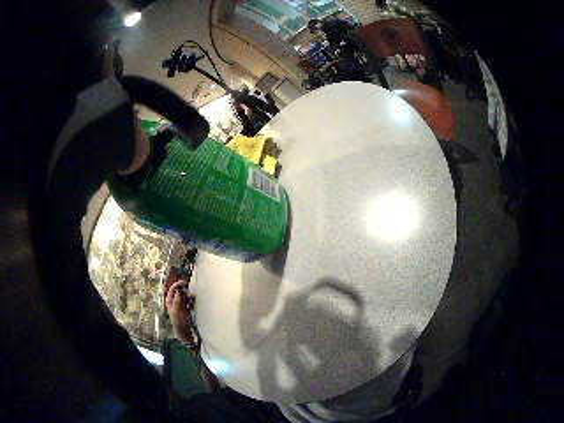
Of the spot at (376, 240) and the spot at (346, 104), the one with the larger depth is the spot at (346, 104).
Of the spot at (337, 275) and the spot at (263, 185), the one with the larger depth is the spot at (263, 185).
Of the spot at (277, 192) and the spot at (237, 143), the one with the larger depth is the spot at (237, 143).
Looking through the camera, the spot at (224, 268) is about 248 millimetres away.
The vector from the spot at (337, 275) to the spot at (237, 143) has a length of 342 millimetres.
The spot at (346, 104) lies at a distance from the spot at (224, 268) of about 382 millimetres.
The segment joining the spot at (263, 185) and the spot at (376, 240) has a length of 116 millimetres.
